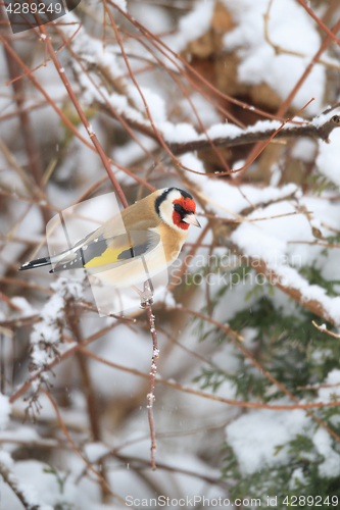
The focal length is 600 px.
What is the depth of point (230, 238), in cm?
51.1
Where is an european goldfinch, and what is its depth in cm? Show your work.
Pixel: (132, 241)
Edge pixels: (19, 269), (195, 208)
Size in pixels = sqrt((195 - 19)^2 + (269 - 208)^2) = 186 px
Real size ≈ 10.8 cm
Distance from the camera = focal length * real size / size in pixels = 600 * 10.8 / 186 = 34.8 cm
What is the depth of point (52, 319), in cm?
45.2
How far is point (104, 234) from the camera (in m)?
0.338
